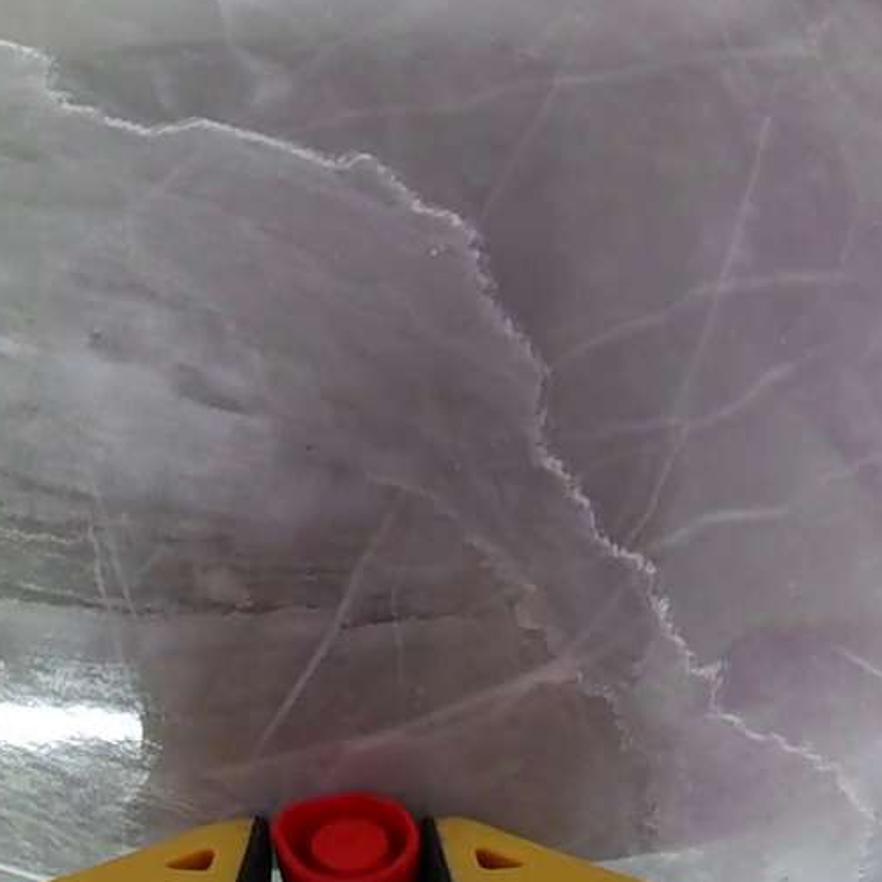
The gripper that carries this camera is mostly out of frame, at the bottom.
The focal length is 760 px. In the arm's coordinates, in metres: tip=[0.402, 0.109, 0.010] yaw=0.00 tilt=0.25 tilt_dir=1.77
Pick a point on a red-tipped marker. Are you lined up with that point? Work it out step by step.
Red-tipped marker: at (348, 851)
Spot straight below the gripper: (355, 847)
Error right in the picture ≈ 0.000 m
Error up in the picture ≈ 0.007 m
Picture right, in the arm's axes = (cos(yaw), sin(yaw)) = (cos(0.00), sin(0.00)) = (1.000, 0.000)
Picture up, in the arm's axes = (-sin(yaw), cos(yaw)) = (0.000, 1.000)
Move = error right × picture right + error up × picture up = 0.000 × (1.000, 0.000) + 0.007 × (0.000, 1.000) = (0.000, 0.007) m
Goal = tip + move = (0.402, 0.109) + (0.000, 0.007) = (0.402, 0.116) m
Length of the move = √(0.000² + 0.007²) = 0.007 m
Lined up (within 0.02 m)? 0.007 < 0.02, so yes
